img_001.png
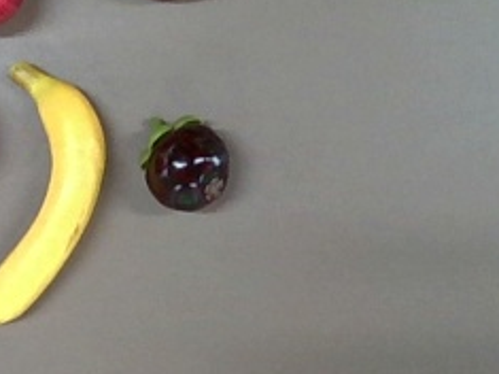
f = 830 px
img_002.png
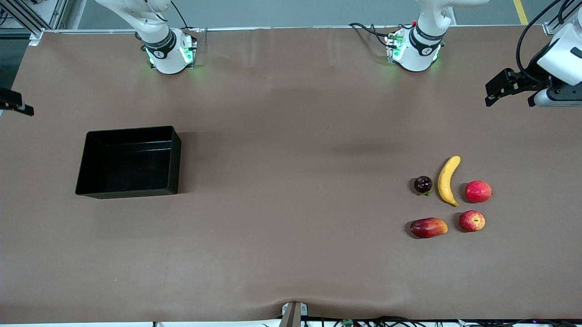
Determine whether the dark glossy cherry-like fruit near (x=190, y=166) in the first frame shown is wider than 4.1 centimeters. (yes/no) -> yes
